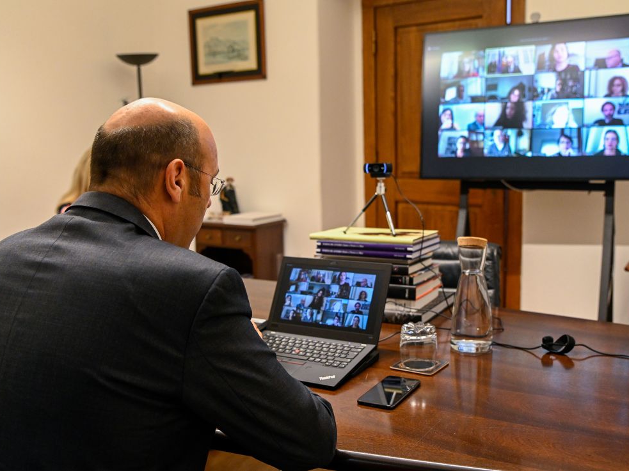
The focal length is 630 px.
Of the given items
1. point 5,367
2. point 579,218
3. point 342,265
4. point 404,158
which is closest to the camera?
point 5,367

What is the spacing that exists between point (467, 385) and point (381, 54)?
11.3 feet

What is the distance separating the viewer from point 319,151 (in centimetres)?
425

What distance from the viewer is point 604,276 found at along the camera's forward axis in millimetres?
2971

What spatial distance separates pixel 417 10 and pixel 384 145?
0.92 metres

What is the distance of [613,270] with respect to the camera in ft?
11.1

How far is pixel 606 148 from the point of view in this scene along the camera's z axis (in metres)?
2.91

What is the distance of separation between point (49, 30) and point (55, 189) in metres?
1.13

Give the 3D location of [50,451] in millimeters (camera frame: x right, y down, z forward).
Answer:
(-381, 312, 916)

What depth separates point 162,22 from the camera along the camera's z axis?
481 cm

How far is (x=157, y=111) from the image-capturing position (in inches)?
42.9

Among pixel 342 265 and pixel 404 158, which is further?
pixel 404 158

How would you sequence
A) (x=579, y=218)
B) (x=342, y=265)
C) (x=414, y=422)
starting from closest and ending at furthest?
(x=414, y=422) → (x=342, y=265) → (x=579, y=218)

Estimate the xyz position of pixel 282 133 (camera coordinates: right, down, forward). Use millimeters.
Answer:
(-224, -713, 4418)

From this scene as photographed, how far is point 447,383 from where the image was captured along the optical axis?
1.31 m

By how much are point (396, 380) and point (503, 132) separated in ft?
6.94

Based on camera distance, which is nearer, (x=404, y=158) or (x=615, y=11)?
(x=615, y=11)

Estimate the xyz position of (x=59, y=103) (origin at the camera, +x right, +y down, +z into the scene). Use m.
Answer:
(-1.84, -0.96, 4.59)

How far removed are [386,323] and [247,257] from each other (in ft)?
9.26

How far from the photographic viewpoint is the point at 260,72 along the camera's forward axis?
4.42m

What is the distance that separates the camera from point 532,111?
3.04 meters

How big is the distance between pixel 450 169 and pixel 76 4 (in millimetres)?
3093
